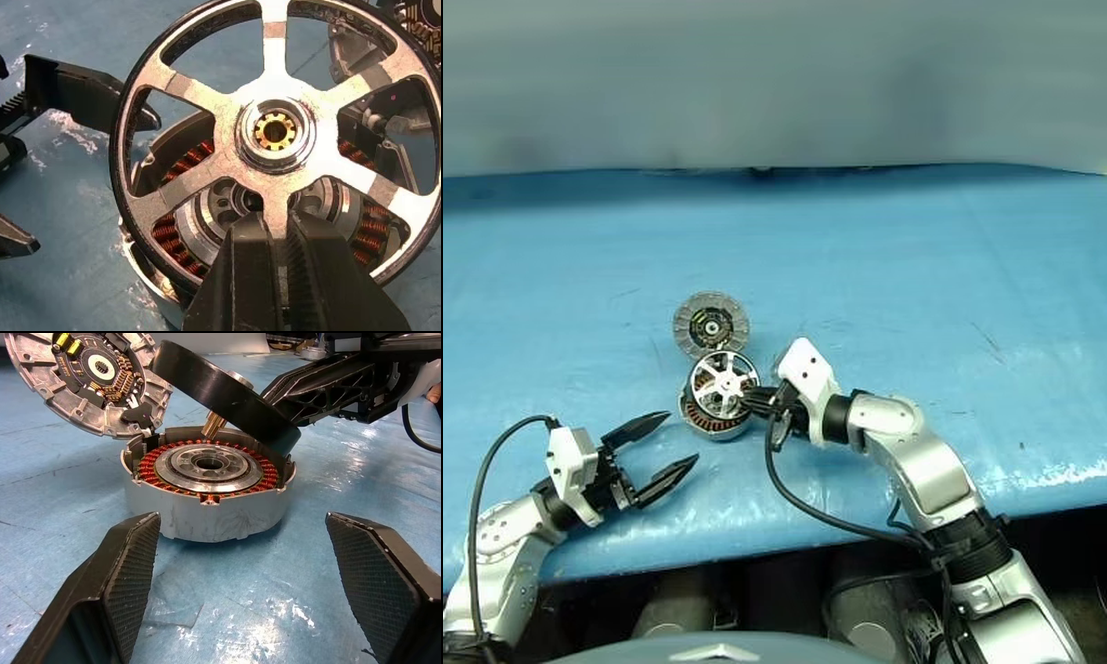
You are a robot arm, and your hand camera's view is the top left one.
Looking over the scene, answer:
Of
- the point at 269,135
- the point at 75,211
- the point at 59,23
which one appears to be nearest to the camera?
the point at 269,135

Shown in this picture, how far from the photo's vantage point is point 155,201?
3.95 inches

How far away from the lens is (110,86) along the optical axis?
0.605ft

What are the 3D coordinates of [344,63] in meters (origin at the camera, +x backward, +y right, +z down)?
(-0.161, 0.047, -0.039)

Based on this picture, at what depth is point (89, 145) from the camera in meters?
0.22

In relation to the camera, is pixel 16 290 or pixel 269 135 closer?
pixel 269 135

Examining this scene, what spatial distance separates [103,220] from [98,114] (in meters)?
0.05

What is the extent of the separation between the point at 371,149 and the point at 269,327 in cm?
10.3

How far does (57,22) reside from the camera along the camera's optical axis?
1.099 feet

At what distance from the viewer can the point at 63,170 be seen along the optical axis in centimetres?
21.4

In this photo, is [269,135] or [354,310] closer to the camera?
[354,310]

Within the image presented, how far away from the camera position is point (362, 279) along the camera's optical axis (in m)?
0.07

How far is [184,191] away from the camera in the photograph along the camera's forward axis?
0.10m

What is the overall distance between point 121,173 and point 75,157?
12.7 centimetres

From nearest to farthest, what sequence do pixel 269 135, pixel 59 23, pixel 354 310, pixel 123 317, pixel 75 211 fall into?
1. pixel 354 310
2. pixel 269 135
3. pixel 123 317
4. pixel 75 211
5. pixel 59 23

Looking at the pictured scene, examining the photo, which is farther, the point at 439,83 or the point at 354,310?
the point at 439,83

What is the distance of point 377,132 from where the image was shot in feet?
0.48

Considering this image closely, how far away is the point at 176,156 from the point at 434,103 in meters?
0.09

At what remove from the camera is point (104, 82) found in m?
0.19

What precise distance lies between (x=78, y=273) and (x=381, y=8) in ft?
0.51

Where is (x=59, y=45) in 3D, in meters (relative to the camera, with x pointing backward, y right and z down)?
(-0.307, -0.115, -0.086)

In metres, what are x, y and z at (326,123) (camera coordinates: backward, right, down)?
(-0.099, 0.025, -0.010)
